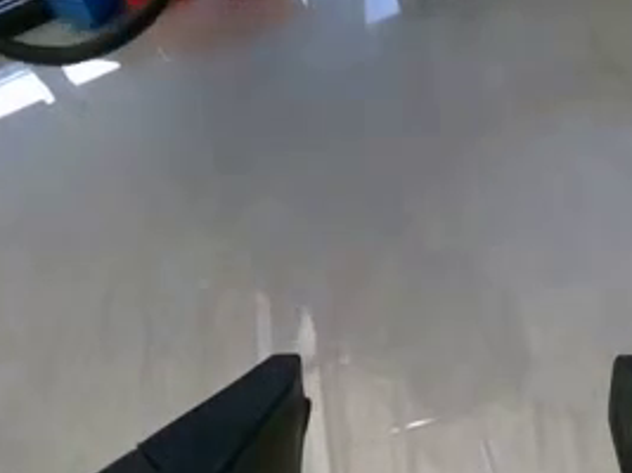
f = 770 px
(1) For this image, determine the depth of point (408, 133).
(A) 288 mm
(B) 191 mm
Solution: (A)
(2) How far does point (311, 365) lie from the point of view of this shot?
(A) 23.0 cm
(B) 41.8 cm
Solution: (A)
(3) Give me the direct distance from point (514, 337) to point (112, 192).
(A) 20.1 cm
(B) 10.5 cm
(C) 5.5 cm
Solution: (A)
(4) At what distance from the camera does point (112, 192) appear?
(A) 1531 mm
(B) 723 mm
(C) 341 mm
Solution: (C)
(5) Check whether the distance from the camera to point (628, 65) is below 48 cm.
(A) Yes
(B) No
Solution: (A)
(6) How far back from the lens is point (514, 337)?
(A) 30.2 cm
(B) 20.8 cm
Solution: (B)
